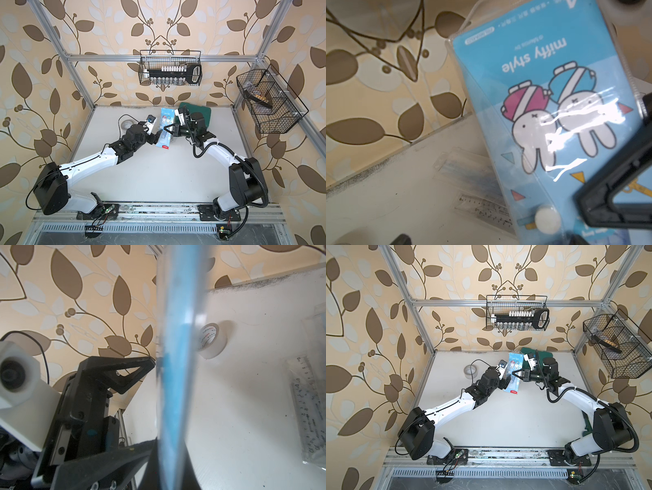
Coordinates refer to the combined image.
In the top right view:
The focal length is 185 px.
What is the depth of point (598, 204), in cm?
9.2
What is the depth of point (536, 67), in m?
0.099
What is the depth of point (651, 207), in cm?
8.9
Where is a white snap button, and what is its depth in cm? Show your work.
Position in the image: (546, 220)
Opposite edges: (535, 220), (561, 220)
Apparent size = 561 - 535 = 26 px
Actual size ≈ 1.4 cm
Depth = focal length × actual size / apparent size = 185 × 1.4 / 26 = 10.0 cm
